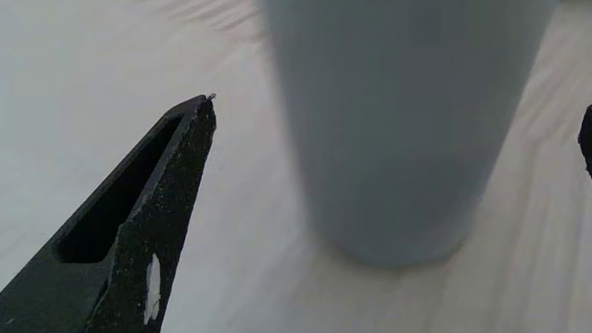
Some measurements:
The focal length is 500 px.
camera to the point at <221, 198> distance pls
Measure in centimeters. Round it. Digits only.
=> 20
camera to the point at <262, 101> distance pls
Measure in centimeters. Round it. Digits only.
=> 24
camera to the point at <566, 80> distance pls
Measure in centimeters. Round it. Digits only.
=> 23
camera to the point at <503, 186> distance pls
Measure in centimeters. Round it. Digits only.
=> 19
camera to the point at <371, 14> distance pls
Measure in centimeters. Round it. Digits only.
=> 10
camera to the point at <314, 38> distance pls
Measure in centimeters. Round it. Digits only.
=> 11
